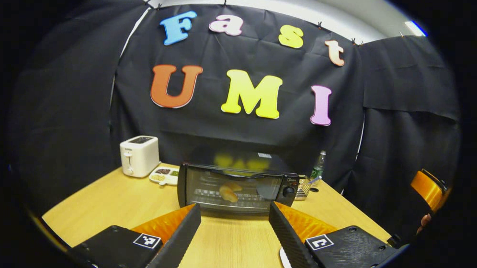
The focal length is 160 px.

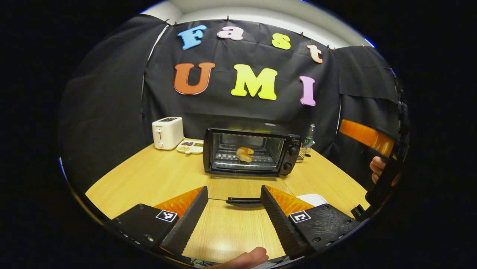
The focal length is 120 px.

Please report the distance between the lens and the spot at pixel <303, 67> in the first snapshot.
around 844 mm

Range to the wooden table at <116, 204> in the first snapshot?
around 311 mm

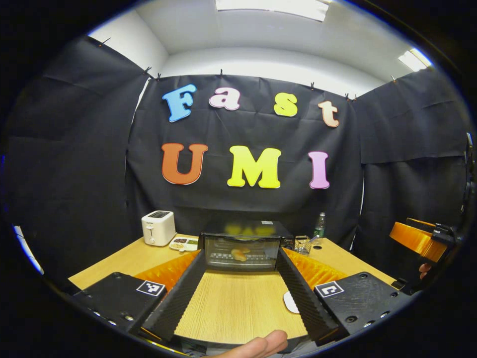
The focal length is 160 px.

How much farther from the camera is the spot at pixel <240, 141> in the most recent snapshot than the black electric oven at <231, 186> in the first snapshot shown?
650 mm

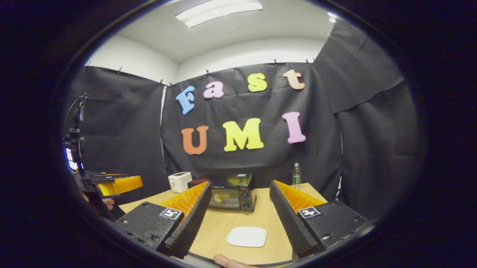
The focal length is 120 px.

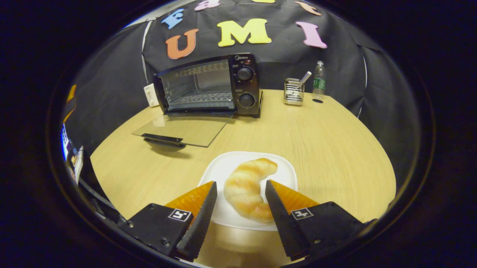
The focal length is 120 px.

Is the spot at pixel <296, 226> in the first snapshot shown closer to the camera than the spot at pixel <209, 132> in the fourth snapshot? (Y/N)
Y

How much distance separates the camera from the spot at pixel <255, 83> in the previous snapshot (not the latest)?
around 1170 mm

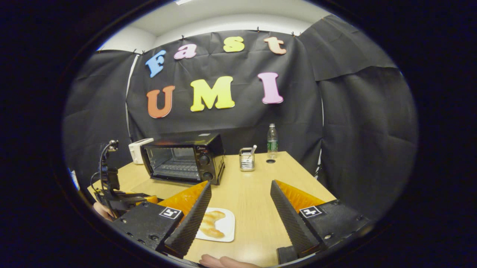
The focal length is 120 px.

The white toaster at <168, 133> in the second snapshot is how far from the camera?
around 502 mm

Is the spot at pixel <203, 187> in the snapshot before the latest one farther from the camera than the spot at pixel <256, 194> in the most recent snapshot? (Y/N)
N

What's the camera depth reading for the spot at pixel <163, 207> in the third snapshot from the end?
around 67 mm

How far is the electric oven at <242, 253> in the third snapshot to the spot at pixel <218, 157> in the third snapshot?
around 705 mm

